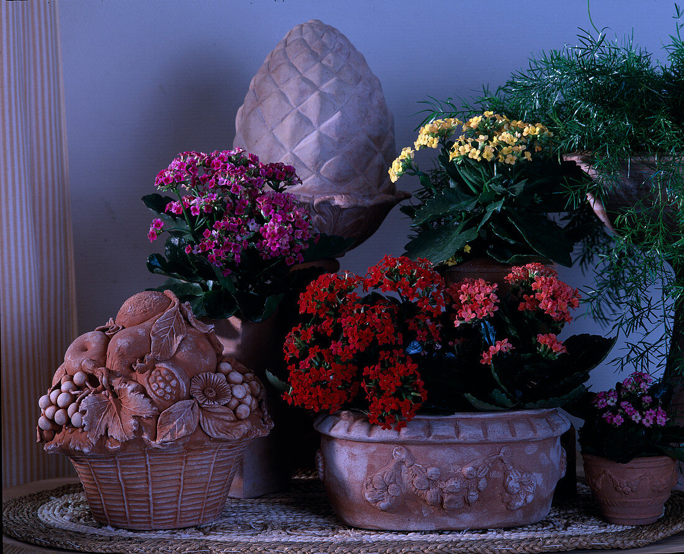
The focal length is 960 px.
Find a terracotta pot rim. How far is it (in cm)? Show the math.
Position in the image: (451, 426)
Opposite edges: (315, 429), (568, 424)
Span in the image = sqrt((568 - 315)^2 + (429 - 424)^2) = 253 px
Actual span ≈ 30.1 cm
Distance from the camera = focal length * actual span / span in the image = 960 * 30.1 / 253 = 114.2 cm
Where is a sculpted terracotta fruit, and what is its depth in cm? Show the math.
Position in the image: (142, 308)
Opposite edges: (114, 321), (168, 296)
Span in the image = sqrt((168 - 114)^2 + (321 - 296)^2) = 60 px
Actual span ≈ 7.3 cm
Distance from the camera = focal length * actual span / span in the image = 960 * 7.3 / 60 = 116.8 cm
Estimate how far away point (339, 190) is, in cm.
139.0
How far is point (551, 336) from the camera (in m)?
1.14
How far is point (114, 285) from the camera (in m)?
1.60
